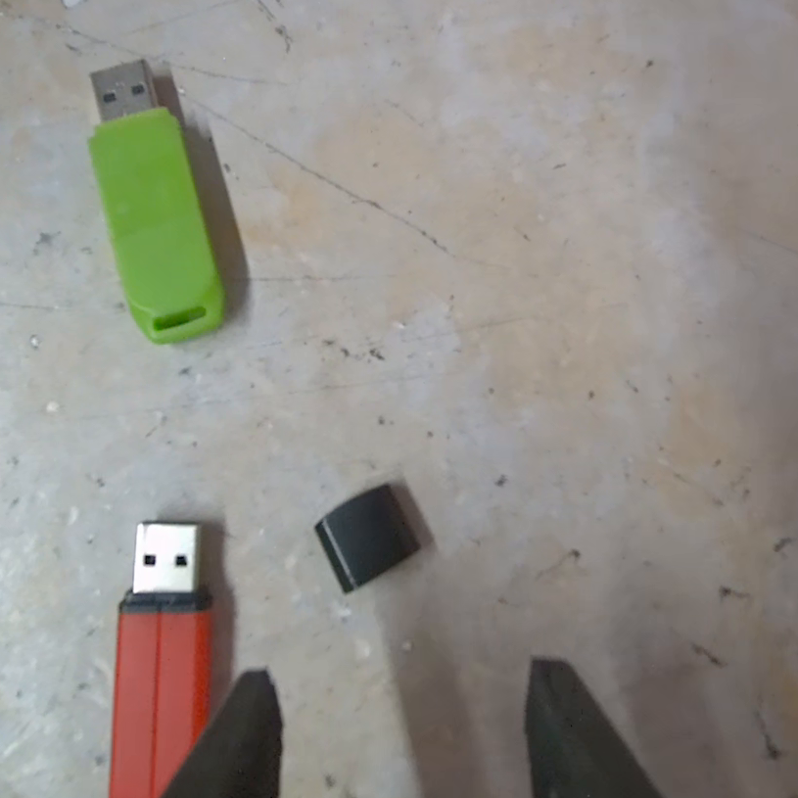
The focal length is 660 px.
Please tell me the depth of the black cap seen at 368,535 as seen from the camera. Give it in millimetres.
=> 132 millimetres
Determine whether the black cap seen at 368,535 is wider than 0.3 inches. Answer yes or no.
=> Yes
